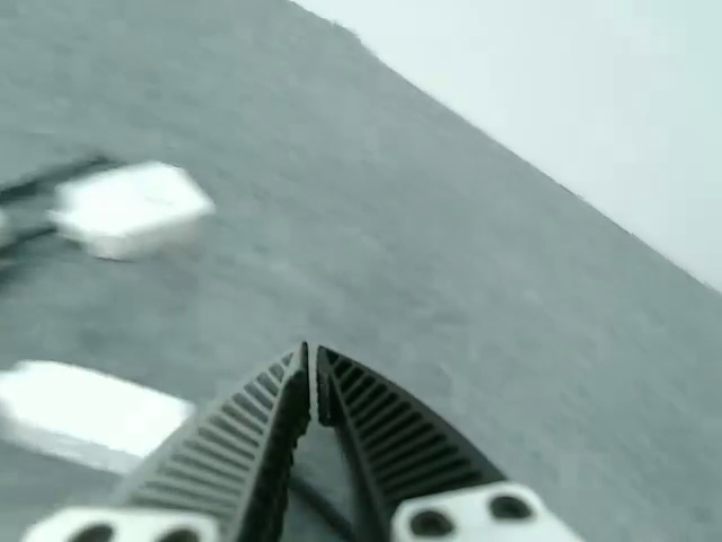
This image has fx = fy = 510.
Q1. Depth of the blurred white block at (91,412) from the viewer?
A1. 14.9 centimeters.

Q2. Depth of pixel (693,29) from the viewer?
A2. 34.7 centimeters.

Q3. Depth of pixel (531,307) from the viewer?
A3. 32.2 centimeters.

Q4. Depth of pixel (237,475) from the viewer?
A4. 8.3 centimeters.

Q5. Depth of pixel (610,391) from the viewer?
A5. 31.1 centimeters.

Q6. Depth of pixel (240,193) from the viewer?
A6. 26.3 centimeters.

